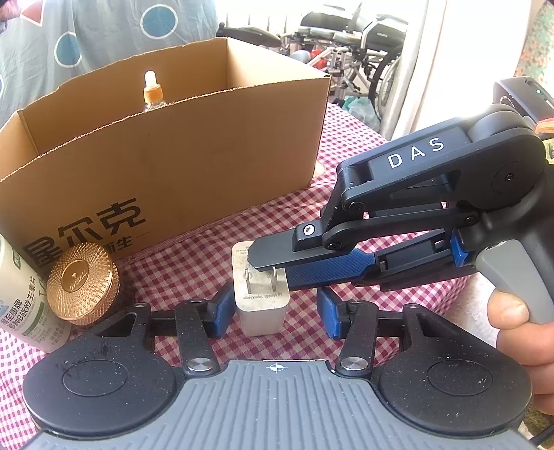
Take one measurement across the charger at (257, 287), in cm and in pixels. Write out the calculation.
Physical span ≈ 2.5 cm
Endpoints: (234, 291), (287, 284)
Span in pixels = sqrt((287 - 234)^2 + (291 - 284)^2) = 53 px
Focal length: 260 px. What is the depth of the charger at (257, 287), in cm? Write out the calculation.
Depth = focal length * physical span / span in pixels = 260 * 2.5 / 53 = 12.3 cm
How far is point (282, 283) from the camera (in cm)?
11.7
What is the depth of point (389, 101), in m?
1.033
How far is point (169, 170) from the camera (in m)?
0.147
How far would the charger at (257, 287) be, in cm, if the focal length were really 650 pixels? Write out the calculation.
Depth = focal length * physical span / span in pixels = 650 * 2.5 / 53 = 30.7 cm
